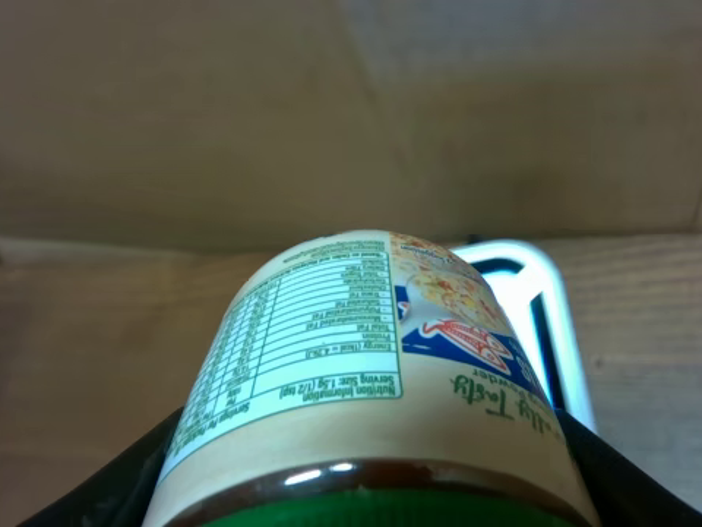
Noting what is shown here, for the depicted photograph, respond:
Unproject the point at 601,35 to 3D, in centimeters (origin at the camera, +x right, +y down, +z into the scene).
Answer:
(9.3, -8.4, 16.8)

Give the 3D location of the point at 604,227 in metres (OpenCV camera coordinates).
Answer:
(0.148, -0.021, 0.265)

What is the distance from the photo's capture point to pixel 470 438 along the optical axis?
2.35 inches

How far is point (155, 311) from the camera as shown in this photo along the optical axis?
39.1 centimetres

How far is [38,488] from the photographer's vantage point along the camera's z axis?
0.348m

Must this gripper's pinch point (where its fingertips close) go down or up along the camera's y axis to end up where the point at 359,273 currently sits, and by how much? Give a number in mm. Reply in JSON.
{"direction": "up", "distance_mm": 33}

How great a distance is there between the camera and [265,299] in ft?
0.285

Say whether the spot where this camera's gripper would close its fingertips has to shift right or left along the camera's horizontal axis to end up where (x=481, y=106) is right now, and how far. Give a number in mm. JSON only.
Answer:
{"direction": "right", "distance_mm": 53}

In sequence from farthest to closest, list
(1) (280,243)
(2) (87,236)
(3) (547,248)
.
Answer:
(2) (87,236) > (1) (280,243) > (3) (547,248)

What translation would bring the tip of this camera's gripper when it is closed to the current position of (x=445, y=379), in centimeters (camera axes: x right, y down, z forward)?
(0.7, -1.8, -2.9)

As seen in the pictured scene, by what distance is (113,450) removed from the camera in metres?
0.337

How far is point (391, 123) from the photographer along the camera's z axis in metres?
0.233

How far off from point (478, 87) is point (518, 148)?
42mm

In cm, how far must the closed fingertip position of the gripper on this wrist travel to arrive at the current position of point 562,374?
10.4

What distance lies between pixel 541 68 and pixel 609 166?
2.75 inches

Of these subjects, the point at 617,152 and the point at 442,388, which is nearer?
the point at 442,388

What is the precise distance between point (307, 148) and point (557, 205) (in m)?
0.144

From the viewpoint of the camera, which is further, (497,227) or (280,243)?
(280,243)

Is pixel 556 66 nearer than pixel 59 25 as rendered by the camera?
Yes

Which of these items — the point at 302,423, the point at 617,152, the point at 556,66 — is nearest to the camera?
the point at 302,423

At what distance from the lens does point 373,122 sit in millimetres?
235

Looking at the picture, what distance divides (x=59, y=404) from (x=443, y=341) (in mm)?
404

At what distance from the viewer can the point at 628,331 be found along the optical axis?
0.235 m

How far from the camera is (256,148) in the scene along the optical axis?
0.277 metres

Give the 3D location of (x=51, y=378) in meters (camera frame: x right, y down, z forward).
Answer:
(-0.242, 0.094, 0.402)

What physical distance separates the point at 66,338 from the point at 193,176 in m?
0.212

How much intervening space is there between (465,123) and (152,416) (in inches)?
11.14
